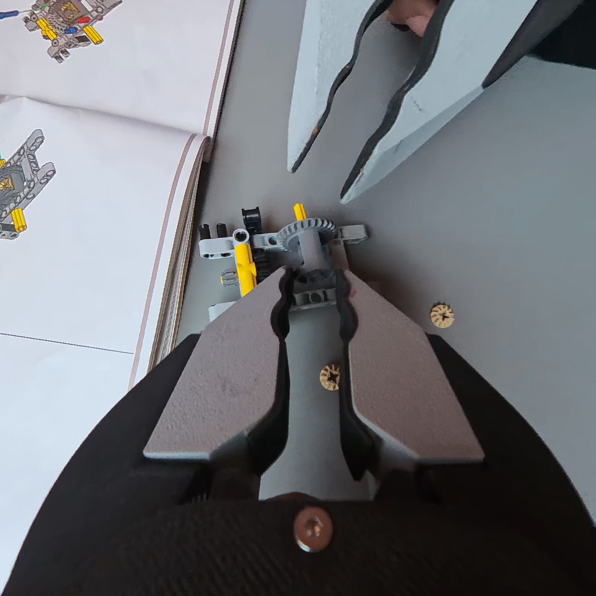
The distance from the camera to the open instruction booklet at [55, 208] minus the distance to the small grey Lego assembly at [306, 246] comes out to 0.8 inches.
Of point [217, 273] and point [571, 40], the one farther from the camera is point [571, 40].
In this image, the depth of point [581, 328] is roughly 6.9 inches.
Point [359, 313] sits 4.0 inches from the camera.
